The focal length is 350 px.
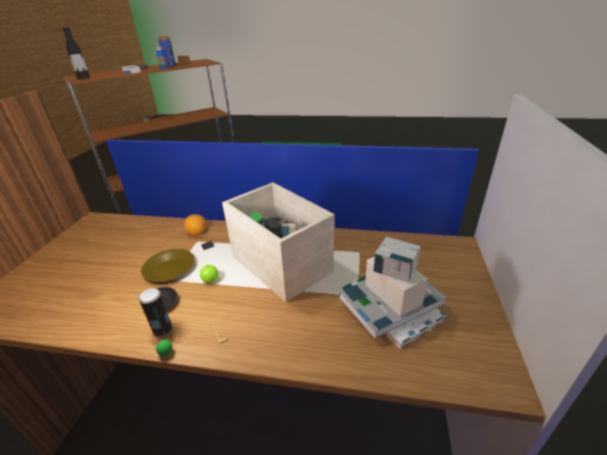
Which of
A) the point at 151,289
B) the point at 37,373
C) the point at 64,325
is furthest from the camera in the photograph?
the point at 37,373

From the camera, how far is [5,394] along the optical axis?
48.00 inches

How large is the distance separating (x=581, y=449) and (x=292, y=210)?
147.9 centimetres

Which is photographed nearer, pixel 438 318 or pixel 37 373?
pixel 438 318

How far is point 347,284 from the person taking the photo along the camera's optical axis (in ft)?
3.466

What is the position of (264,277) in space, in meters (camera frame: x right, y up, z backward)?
(-0.123, -0.155, -1.085)

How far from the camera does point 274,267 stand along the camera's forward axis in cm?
99.9

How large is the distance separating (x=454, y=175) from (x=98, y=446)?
1860 mm

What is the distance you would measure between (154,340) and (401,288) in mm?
667

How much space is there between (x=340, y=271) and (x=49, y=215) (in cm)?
113.7

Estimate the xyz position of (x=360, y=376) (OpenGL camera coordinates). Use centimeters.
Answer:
(13.6, -35.3, -82.3)

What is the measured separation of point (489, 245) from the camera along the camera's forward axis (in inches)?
43.96

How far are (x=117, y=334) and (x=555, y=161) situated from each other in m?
1.168

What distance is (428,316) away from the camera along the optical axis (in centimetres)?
94.2

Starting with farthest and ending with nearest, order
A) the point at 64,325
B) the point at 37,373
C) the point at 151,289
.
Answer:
the point at 37,373 → the point at 64,325 → the point at 151,289

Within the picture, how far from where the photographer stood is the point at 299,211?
1.137 meters

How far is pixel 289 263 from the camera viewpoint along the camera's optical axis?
972 mm

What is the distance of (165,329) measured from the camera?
3.080 feet

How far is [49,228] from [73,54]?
956 mm

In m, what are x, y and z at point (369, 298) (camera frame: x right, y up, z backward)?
(0.184, -0.197, -0.971)

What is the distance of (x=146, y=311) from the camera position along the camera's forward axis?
890 millimetres

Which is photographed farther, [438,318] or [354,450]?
[354,450]
